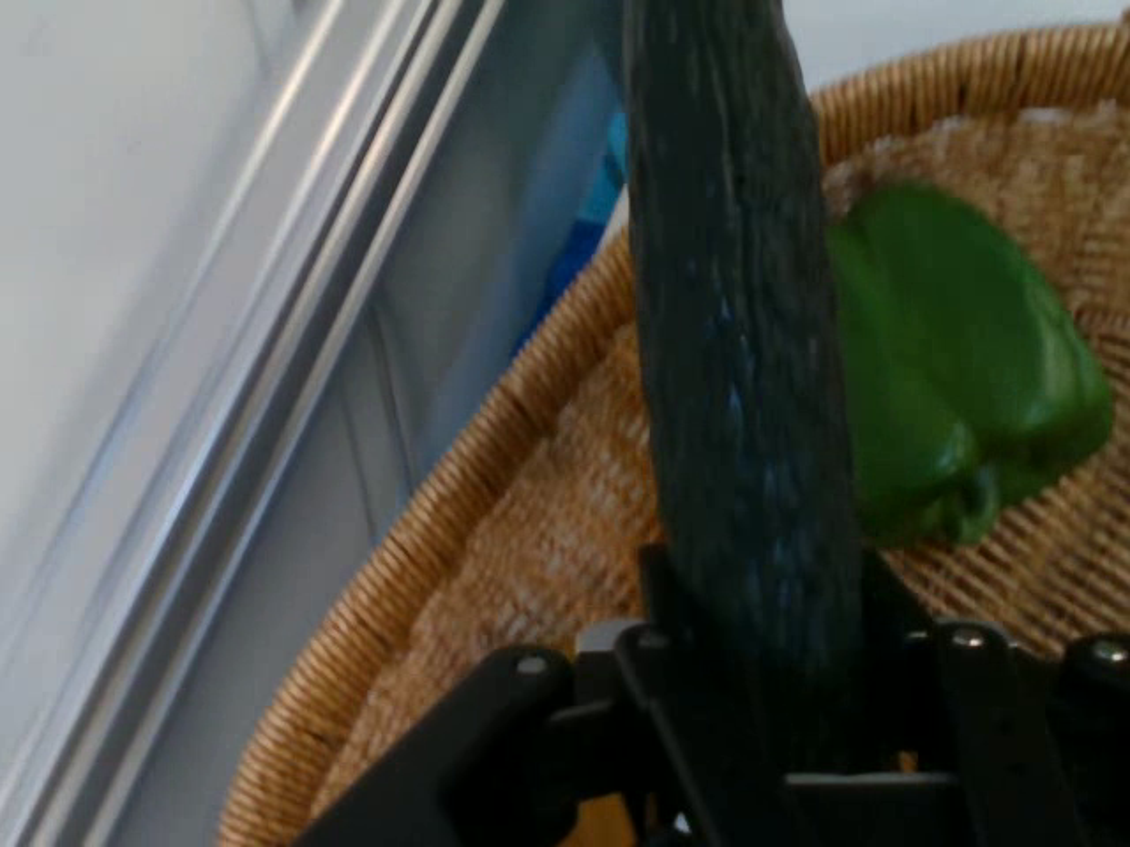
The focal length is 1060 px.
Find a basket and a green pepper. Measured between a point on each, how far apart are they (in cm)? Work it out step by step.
Basket: pixel (512, 547), depth: about 28.5 cm
Green pepper: pixel (979, 392), depth: about 23.4 cm
Offset across the image: about 11.2 cm
Depth offset = 28.5 - 23.4 = 5.1 cm
Straight-line distance = sqrt(offset across the image^2 + depth offset^2) = sqrt(11.2^2 + 5.1^2) = 12.3 cm
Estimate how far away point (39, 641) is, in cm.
41.7
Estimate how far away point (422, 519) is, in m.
0.262
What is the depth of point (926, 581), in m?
0.285
